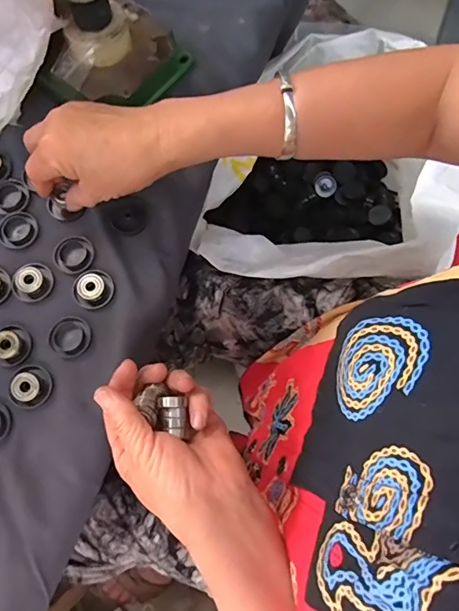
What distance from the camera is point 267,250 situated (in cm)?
49.1

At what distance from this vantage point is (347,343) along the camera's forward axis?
0.963ft

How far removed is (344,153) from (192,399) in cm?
21.8

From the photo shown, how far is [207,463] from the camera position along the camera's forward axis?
29.8cm

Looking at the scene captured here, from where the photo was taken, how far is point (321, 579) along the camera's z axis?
258mm

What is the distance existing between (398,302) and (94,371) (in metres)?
0.24

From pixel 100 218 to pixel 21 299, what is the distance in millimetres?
96

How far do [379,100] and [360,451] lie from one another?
9.19 inches

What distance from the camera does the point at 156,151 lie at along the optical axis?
0.32m

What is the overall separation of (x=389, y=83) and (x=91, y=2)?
0.26 m

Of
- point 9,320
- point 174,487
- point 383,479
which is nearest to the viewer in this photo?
point 383,479

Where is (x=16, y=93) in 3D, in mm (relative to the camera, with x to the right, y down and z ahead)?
(-191, -191, 404)

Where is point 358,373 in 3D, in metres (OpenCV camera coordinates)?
(0.078, 0.041, 0.272)

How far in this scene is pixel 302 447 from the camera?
0.33m

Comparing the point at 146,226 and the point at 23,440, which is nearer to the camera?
the point at 23,440

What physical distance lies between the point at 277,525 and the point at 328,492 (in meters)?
0.05

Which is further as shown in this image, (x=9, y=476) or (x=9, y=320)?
(x=9, y=320)

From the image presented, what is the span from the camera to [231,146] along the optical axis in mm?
329

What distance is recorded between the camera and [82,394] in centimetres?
36.2

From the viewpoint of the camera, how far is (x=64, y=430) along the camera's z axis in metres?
0.35

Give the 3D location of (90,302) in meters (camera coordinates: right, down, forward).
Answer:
(-0.117, -0.002, 0.381)

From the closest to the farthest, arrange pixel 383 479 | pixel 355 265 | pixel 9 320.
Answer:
pixel 383 479
pixel 9 320
pixel 355 265

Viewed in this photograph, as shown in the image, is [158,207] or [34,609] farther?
[158,207]
